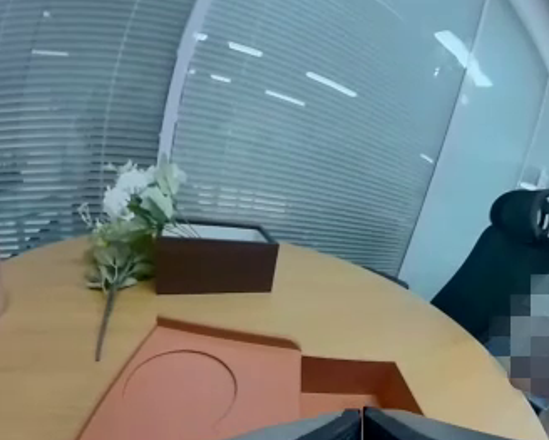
Estimate the camera's range to point <246, 214>. No need to be exact.
Answer: roughly 86 centimeters
how far away is point <300, 206> from the camera in this shot
No need to be exact.
Answer: roughly 91 centimeters
in the picture how much farther away point <131, 276> is than point <243, 340>
No need to be exact.
Answer: roughly 20 centimeters
How far into the scene is point <208, 149>, counting from the camera? No need to be exact.
Answer: roughly 77 centimeters
